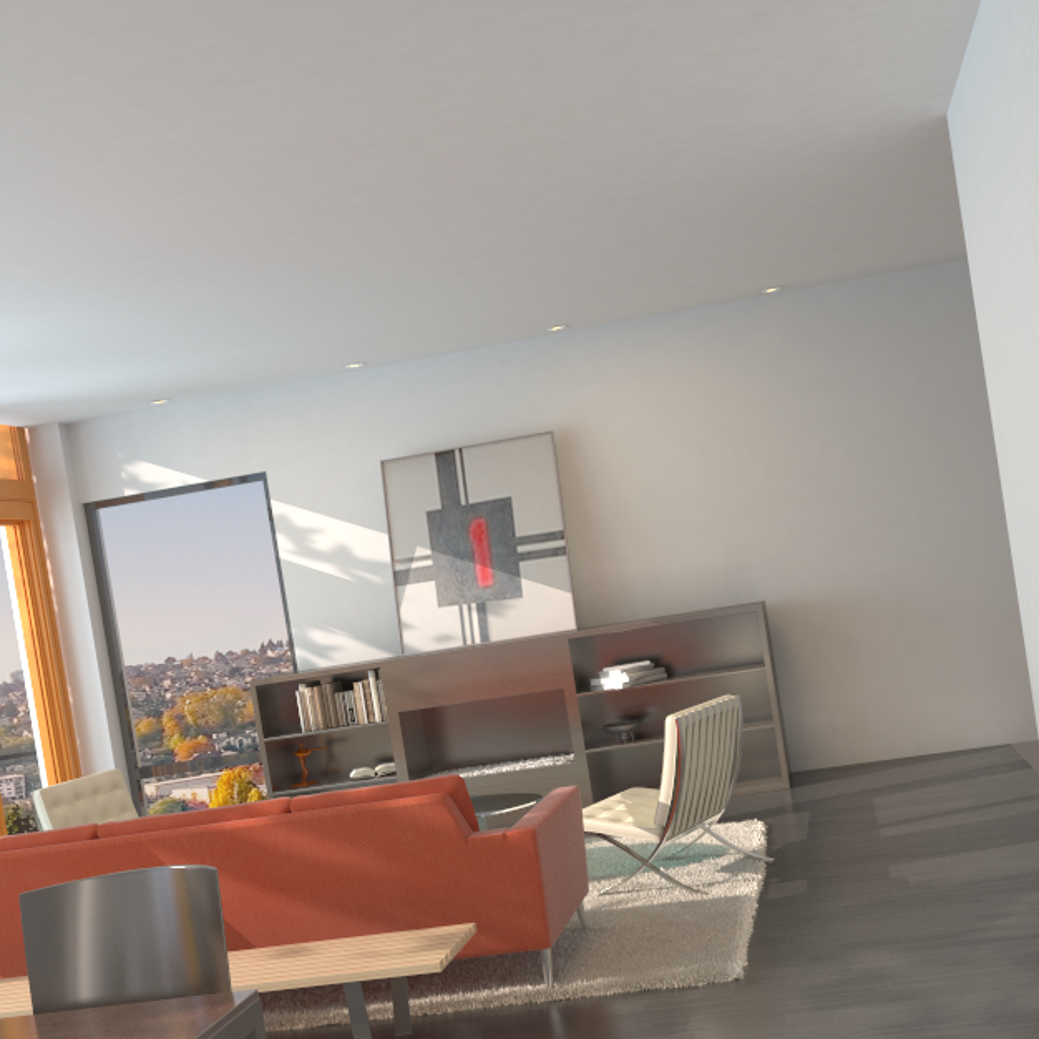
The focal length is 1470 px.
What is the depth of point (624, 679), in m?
9.459
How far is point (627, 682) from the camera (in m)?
9.460
